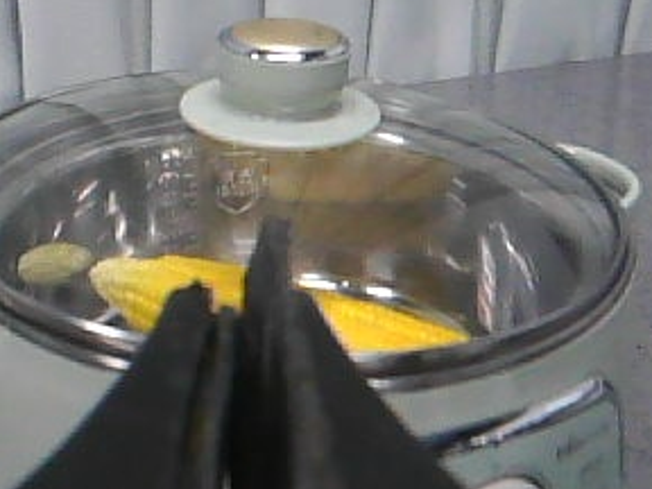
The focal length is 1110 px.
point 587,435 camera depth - 33.6 cm
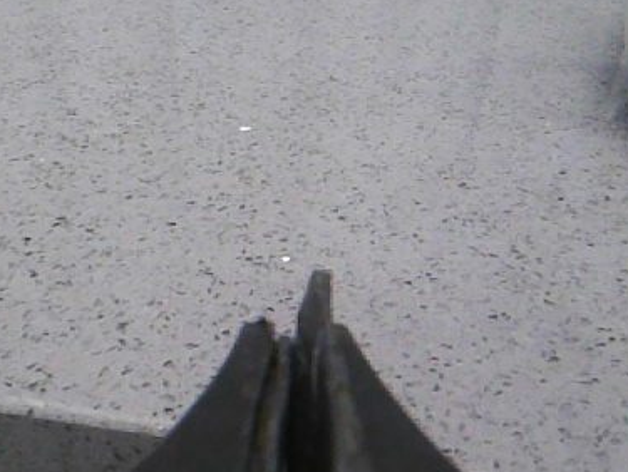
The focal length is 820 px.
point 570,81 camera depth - 38.0 cm
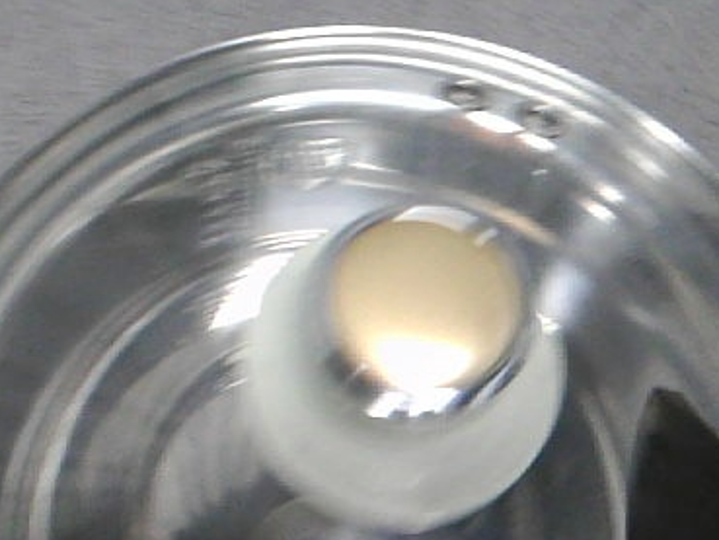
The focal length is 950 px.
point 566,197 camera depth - 29.1 cm
